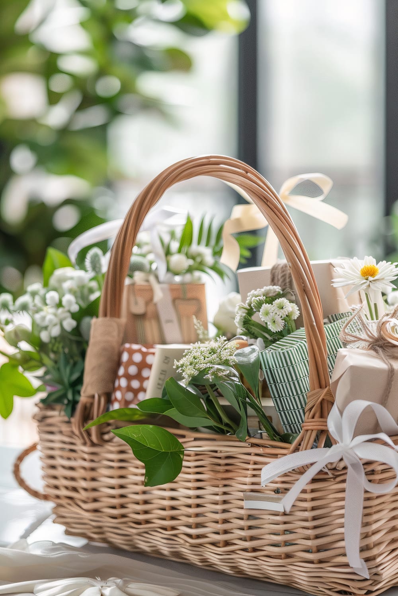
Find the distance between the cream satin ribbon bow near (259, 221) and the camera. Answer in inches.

Approximately 36.7 inches

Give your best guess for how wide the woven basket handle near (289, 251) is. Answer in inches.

Approximately 10.7 inches

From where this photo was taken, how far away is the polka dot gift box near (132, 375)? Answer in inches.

Approximately 33.0 inches

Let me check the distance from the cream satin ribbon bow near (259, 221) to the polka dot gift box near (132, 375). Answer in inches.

Approximately 9.5 inches

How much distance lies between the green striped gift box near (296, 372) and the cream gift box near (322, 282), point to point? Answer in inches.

Approximately 5.6 inches

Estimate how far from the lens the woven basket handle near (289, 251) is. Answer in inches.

Approximately 28.7 inches

